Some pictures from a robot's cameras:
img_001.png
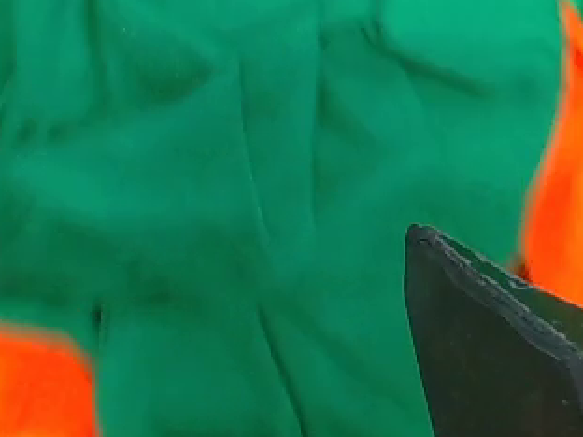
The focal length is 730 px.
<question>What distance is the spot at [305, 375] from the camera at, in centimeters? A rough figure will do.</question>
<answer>20</answer>
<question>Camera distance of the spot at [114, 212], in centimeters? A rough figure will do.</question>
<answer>18</answer>
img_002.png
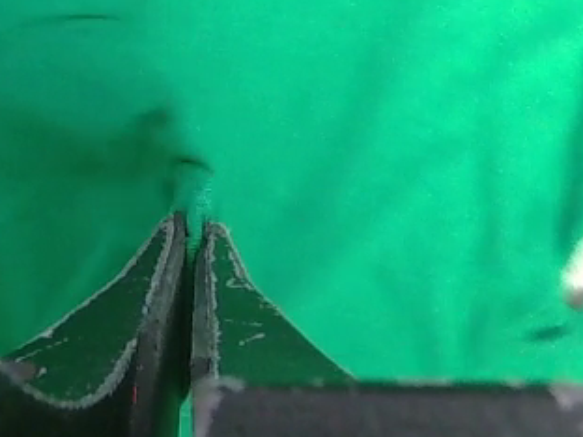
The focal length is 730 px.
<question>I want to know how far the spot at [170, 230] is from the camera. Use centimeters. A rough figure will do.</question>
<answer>14</answer>
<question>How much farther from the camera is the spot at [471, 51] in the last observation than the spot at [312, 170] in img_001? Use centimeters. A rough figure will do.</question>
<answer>5</answer>
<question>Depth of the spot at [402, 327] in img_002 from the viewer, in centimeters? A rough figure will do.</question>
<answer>25</answer>
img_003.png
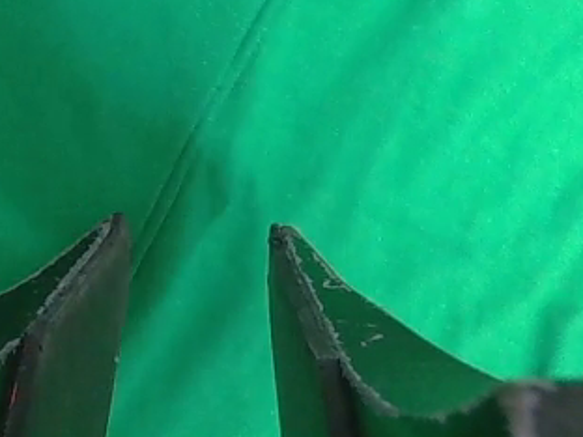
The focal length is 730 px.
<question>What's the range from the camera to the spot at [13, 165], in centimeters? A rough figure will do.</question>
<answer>13</answer>
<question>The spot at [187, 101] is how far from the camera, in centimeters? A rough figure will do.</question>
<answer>15</answer>
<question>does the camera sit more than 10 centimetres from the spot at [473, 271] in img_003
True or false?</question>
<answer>true</answer>
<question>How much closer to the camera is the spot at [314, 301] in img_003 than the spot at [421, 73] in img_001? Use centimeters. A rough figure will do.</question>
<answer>9</answer>
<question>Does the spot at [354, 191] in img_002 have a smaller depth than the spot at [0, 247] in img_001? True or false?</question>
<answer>false</answer>
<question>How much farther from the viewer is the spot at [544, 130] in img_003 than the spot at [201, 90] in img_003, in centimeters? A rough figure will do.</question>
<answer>7</answer>
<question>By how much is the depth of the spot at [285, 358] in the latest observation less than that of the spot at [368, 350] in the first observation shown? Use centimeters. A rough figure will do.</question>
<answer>9</answer>
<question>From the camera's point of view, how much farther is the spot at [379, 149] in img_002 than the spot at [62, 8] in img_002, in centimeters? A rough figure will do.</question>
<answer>6</answer>
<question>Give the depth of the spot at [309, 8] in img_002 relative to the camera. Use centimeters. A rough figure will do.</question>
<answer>21</answer>
